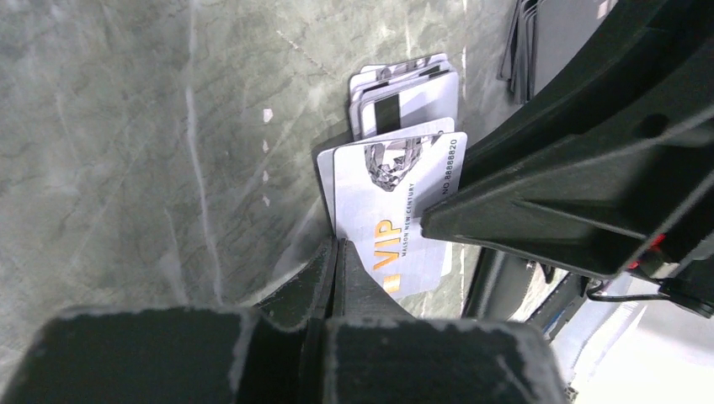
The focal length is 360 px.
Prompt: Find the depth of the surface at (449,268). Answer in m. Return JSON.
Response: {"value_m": 0.232}

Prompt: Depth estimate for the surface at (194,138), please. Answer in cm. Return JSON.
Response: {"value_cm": 10.4}

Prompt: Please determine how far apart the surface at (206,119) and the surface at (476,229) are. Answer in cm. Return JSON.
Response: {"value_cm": 10.4}

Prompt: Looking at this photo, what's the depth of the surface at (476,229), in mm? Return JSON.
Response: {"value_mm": 144}

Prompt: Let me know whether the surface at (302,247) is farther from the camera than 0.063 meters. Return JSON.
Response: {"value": true}

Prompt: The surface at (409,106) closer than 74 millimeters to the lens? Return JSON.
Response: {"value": false}

